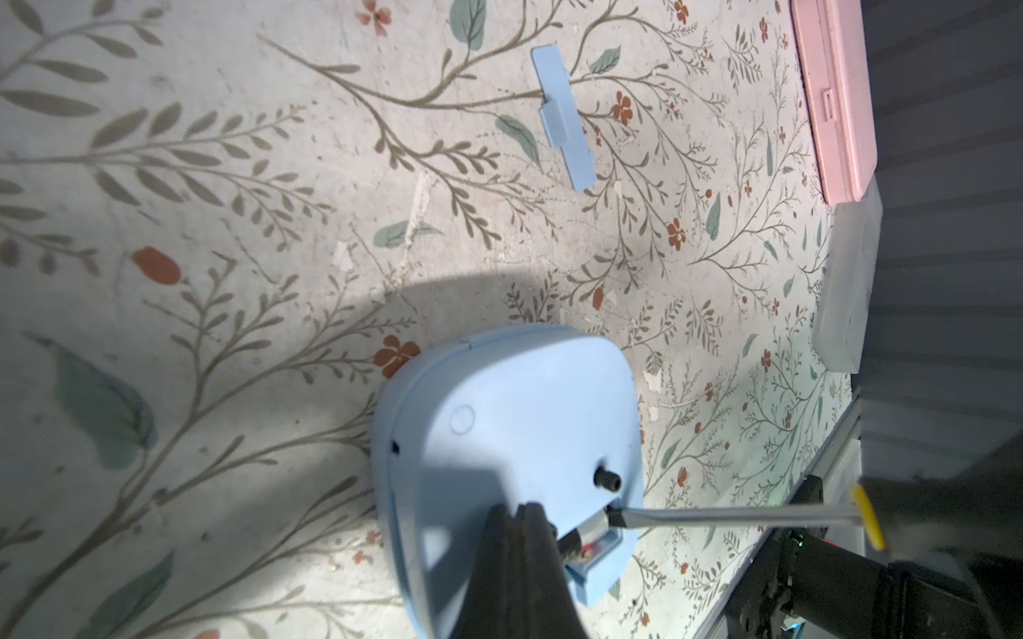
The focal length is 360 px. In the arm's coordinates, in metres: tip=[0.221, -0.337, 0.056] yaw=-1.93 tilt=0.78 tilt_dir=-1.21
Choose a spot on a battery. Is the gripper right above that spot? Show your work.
Battery: at (587, 535)
Spot straight below the gripper: (441, 471)
Gap right in the picture: about 0.031 m
Gap up in the picture: about -0.013 m
Picture right, in the arm's axes = (cos(yaw), sin(yaw)) = (cos(-1.93), sin(-1.93)) = (-0.352, -0.936)
Picture up, in the arm's axes = (-sin(yaw), cos(yaw)) = (0.936, -0.352)
Move = gap right * picture right + gap up * picture up = 0.031 * (-0.352, -0.936) + (-0.013) * (0.936, -0.352) = (-0.023, -0.024) m
Target = tip + move = (0.221, -0.337) + (-0.023, -0.024) = (0.198, -0.361) m
Length of the move = sqrt((-0.023)^2 + (-0.024)^2) = 0.033 m
Lined up (within 0.02 m)? 0.033 >= 0.02, so no
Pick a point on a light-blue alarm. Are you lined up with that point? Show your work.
Light-blue alarm: at (509, 421)
Spot straight below the gripper: (441, 471)
Gap right in the picture: about -0.001 m
Gap up in the picture: about 0.026 m
Picture right, in the arm's axes = (cos(yaw), sin(yaw)) = (cos(-1.93), sin(-1.93)) = (-0.352, -0.936)
Picture up, in the arm's axes = (-sin(yaw), cos(yaw)) = (0.936, -0.352)
Move = gap right * picture right + gap up * picture up = -0.001 * (-0.352, -0.936) + 0.026 * (0.936, -0.352) = (0.025, -0.008) m
Target = tip + move = (0.221, -0.337) + (0.025, -0.008) = (0.246, -0.345) m
Length of the move = sqrt(0.025^2 + (-0.008)^2) = 0.026 m
Lined up (within 0.02 m)? 0.026 >= 0.02, so no
